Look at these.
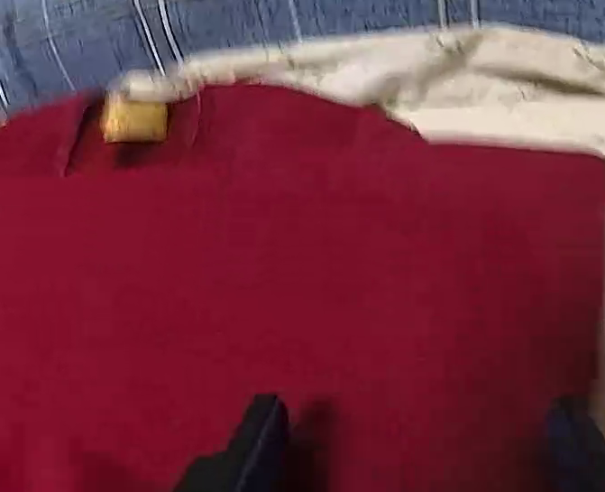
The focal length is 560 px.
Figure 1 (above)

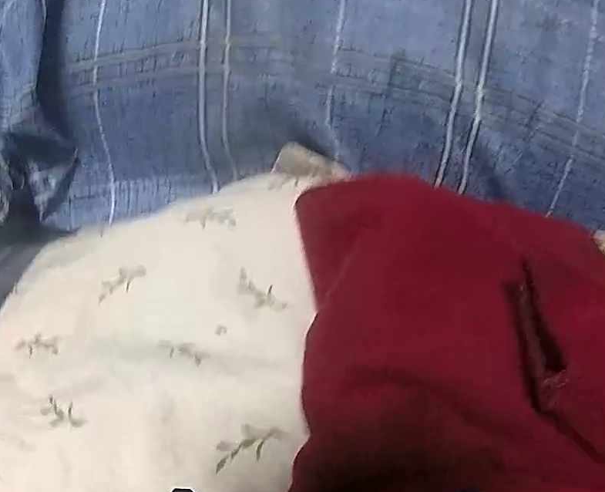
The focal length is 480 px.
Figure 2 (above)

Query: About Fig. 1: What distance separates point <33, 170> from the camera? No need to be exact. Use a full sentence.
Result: Measured from the camera, point <33, 170> is 29 cm away.
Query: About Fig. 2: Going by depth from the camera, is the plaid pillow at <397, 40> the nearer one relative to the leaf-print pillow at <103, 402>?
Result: No
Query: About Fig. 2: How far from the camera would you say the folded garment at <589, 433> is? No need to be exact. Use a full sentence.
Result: The folded garment at <589, 433> lies at roughly 14 cm from the camera.
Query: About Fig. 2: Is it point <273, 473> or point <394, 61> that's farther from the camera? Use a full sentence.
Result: Of point <273, 473> and point <394, 61>, the more remote from the camera is point <394, 61>.
